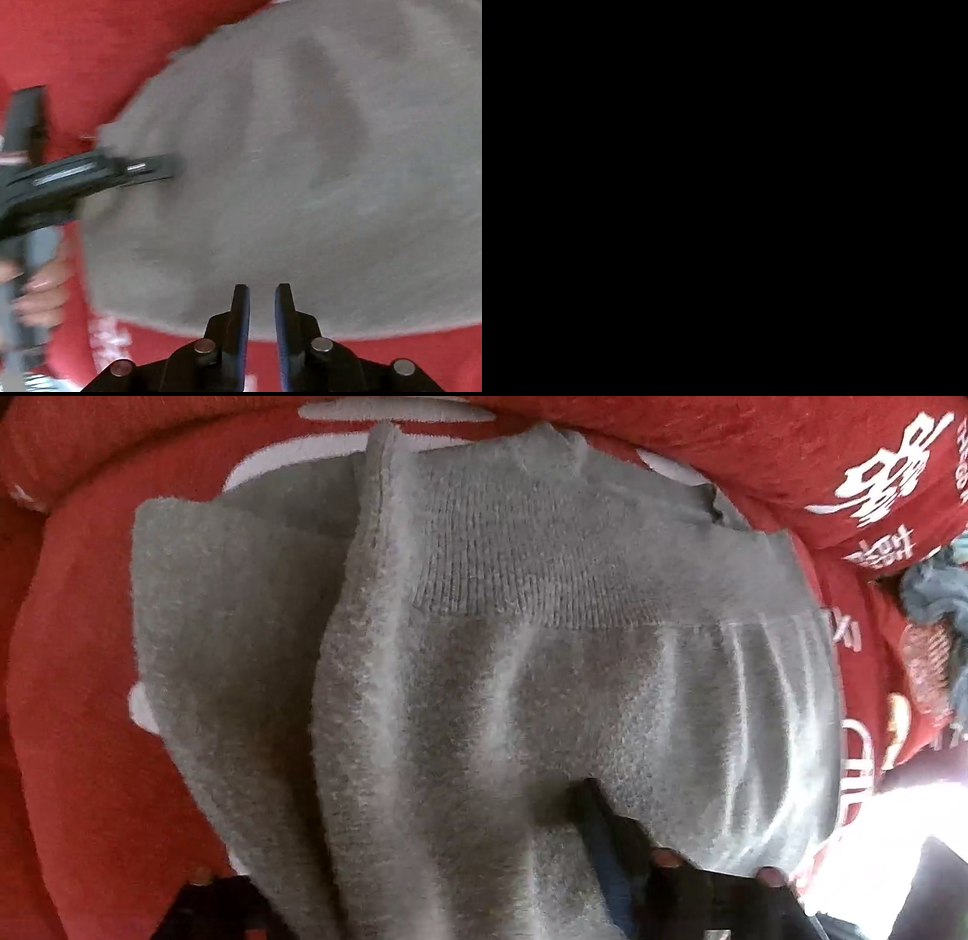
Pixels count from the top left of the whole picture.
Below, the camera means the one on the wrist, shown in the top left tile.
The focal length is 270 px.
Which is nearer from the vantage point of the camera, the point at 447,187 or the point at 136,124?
the point at 447,187

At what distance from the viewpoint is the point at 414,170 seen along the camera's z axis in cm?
13.2

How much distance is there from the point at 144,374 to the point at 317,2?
0.905ft

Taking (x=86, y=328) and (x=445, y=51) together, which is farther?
(x=86, y=328)

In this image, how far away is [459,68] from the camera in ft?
0.38

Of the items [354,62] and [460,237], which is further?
[354,62]

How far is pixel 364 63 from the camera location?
15.7 cm

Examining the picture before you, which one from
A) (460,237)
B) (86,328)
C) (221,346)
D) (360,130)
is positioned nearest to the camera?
(221,346)

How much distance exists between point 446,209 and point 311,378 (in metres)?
0.12

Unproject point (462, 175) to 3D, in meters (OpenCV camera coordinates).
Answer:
(0.123, -0.015, 0.115)

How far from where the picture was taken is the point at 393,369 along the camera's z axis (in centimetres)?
5.8

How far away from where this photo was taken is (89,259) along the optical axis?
282mm

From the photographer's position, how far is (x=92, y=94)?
1.070 ft

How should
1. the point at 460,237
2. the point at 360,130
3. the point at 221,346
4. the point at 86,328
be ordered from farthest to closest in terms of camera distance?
the point at 86,328 > the point at 360,130 > the point at 460,237 > the point at 221,346

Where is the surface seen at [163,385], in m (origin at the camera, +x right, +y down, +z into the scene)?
(-0.022, 0.050, 0.058)

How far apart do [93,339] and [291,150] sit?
1.106 feet

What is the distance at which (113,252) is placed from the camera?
269 millimetres

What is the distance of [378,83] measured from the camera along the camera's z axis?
149mm

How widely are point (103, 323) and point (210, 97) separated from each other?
0.963 feet

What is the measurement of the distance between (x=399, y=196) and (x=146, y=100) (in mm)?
298

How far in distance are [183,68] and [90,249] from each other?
0.23 metres

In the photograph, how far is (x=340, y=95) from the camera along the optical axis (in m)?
0.16

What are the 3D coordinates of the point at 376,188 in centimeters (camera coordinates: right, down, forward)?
(7.9, -0.5, 14.6)
